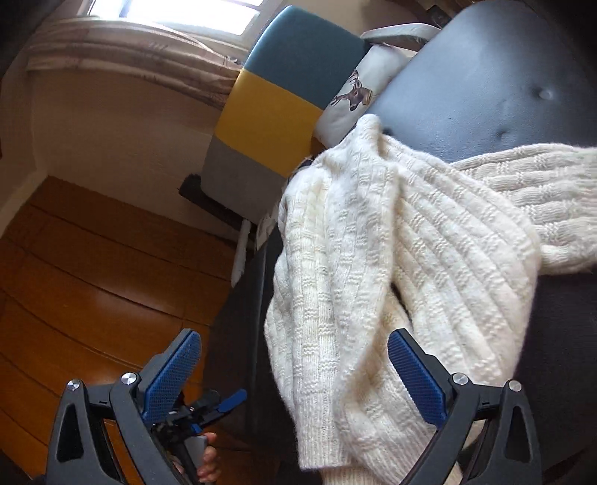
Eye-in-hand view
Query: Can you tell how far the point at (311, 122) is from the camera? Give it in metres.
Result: Roughly 0.857 m from the viewpoint.
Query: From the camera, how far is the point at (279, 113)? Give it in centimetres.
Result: Estimated at 85.0 cm.
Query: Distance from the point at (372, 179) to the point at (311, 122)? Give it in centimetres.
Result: Estimated: 80.4 cm.
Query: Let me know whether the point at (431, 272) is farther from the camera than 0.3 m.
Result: nope
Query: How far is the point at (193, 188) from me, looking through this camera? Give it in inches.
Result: I'd say 52.1 in.
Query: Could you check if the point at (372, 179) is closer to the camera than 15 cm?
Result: nope
